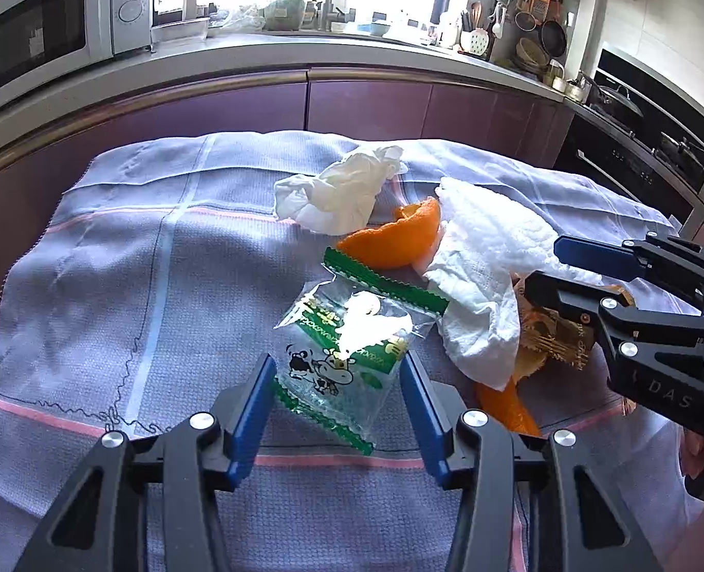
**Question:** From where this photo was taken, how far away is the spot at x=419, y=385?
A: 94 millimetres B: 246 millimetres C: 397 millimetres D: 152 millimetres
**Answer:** A

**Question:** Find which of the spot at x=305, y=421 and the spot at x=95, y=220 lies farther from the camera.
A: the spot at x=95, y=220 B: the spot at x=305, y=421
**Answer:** A

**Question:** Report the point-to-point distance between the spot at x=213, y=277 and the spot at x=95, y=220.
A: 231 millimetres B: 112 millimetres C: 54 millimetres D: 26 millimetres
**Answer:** B

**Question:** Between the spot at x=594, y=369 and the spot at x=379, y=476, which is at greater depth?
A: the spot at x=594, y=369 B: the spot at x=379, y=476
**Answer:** A

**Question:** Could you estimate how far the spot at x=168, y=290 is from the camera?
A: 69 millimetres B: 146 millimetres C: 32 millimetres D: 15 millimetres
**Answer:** B

